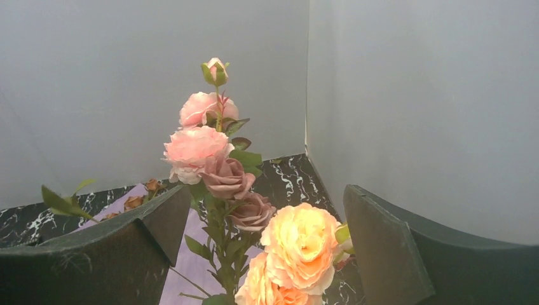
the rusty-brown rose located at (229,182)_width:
49 millimetres.
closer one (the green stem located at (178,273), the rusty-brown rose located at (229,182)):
The rusty-brown rose.
